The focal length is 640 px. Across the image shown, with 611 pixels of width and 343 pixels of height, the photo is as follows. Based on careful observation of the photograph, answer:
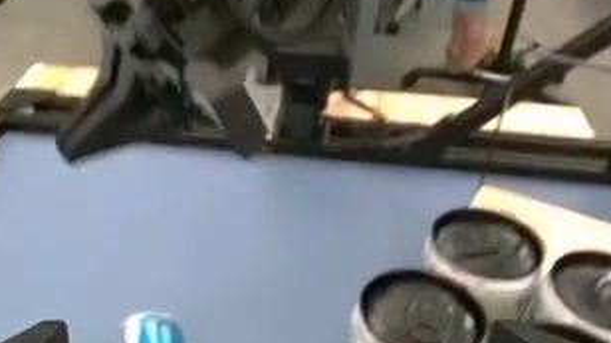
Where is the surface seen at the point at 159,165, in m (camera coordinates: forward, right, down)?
(0.736, -0.171, -0.007)

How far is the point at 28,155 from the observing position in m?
0.732

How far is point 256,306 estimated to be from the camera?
0.555 meters

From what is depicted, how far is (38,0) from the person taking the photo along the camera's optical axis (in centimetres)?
371.4

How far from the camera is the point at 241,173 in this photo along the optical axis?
0.739 m

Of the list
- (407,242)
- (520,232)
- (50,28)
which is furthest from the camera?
(50,28)

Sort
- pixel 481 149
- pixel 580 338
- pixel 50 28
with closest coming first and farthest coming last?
pixel 580 338 < pixel 481 149 < pixel 50 28

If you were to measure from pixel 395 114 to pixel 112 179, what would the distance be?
1.210 feet

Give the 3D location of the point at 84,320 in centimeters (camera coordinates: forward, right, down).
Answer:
(51.7, -18.8, 12.6)

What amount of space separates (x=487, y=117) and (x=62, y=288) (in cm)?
47.9

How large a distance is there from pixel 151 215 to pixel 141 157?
11.8cm

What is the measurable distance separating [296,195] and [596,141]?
0.368 metres

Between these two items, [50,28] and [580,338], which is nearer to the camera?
[580,338]

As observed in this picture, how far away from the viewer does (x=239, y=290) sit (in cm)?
56.9

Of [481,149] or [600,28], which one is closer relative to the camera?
[600,28]

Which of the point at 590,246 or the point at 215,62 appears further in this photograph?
the point at 590,246

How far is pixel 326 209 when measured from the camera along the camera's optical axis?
689 mm

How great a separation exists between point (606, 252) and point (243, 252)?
359 millimetres

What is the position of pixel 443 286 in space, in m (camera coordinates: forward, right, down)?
(0.292, 0.060, 0.052)

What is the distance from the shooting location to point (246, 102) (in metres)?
0.357

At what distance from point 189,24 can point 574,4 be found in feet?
12.841

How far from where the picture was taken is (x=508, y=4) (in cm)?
338.7

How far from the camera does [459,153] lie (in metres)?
0.770
